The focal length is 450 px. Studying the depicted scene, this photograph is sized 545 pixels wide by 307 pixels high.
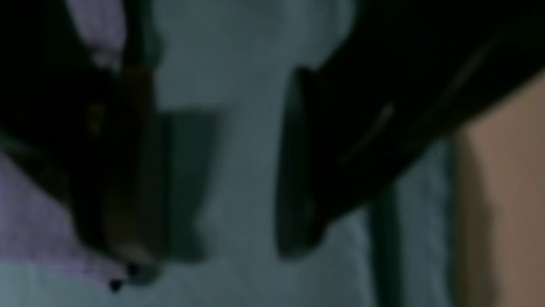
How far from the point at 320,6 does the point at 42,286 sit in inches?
9.23

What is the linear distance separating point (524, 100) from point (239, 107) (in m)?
0.11

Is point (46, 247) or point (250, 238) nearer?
point (250, 238)

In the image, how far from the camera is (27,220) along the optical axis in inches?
11.26

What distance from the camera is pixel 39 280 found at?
0.28 m

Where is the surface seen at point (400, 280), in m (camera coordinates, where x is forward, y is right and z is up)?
(0.180, 0.049, -0.049)

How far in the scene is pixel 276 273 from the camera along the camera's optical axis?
0.20 meters

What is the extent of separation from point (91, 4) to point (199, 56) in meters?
0.08

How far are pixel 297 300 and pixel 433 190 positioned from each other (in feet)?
0.24

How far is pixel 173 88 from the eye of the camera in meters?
0.24

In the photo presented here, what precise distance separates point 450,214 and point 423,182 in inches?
0.57

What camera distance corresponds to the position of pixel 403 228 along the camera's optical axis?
7.12 inches

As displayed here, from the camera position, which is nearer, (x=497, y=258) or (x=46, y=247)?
(x=497, y=258)

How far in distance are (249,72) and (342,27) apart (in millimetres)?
45

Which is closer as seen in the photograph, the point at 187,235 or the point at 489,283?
the point at 489,283

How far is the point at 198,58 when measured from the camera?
233 millimetres

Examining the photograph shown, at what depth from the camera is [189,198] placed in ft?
0.75

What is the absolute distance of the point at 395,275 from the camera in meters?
0.18

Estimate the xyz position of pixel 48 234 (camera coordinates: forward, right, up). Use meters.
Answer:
(0.276, -0.145, -0.053)

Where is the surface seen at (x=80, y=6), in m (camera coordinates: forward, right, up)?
(0.260, -0.111, 0.084)

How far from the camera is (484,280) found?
169 mm
